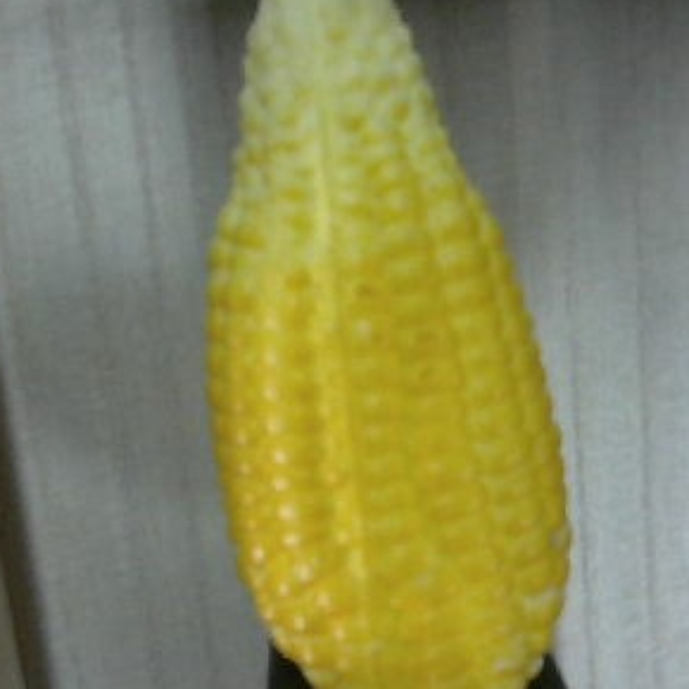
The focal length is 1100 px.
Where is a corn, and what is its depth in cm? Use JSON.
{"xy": [386, 433], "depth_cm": 12.4}
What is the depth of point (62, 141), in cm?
18.1
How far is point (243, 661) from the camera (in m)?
0.21
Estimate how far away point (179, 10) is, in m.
0.18
